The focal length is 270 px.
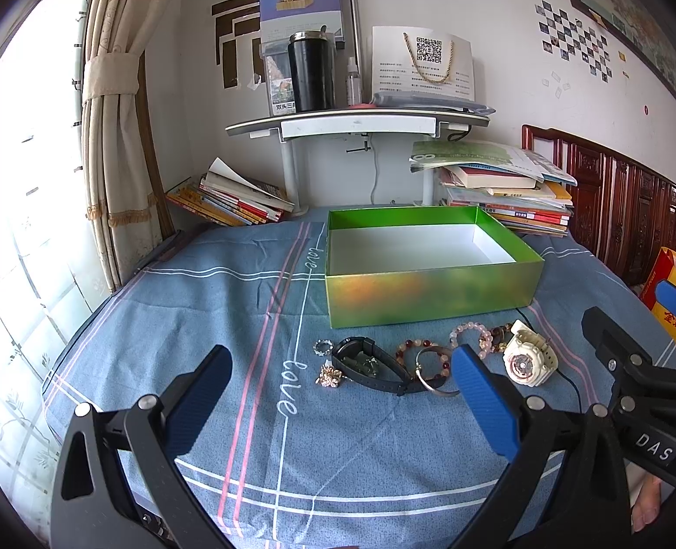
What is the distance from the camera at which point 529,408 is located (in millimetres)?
59

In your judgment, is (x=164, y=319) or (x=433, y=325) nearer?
(x=433, y=325)

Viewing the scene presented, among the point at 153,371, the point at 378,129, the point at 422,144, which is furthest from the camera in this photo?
the point at 422,144

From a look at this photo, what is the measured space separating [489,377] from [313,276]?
1.132 feet

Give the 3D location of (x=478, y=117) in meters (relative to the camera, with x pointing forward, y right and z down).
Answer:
(0.350, 0.237, -0.264)

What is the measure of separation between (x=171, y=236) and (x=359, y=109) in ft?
1.66

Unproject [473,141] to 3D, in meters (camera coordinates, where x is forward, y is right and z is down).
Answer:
(0.520, 0.322, -0.314)

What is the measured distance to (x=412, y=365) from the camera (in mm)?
256

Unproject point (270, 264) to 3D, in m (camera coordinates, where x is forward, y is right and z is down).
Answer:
(0.450, -0.115, -0.017)

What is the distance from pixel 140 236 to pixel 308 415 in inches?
20.04

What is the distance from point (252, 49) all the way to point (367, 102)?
1.199 feet

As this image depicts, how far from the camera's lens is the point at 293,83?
0.37 m

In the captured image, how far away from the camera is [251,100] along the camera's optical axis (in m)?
0.57

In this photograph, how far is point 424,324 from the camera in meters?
0.30

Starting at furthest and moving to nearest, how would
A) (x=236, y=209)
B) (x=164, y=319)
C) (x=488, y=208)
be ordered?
(x=236, y=209), (x=488, y=208), (x=164, y=319)

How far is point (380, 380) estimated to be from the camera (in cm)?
22.8

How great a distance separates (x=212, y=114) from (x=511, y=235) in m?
0.76

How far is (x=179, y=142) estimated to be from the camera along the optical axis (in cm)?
58.0

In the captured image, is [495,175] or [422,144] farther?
[422,144]

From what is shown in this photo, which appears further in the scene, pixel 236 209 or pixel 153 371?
pixel 236 209

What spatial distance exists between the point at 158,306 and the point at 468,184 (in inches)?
22.78

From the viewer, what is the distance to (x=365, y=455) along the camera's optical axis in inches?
7.05

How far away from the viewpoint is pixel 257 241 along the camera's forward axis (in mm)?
537
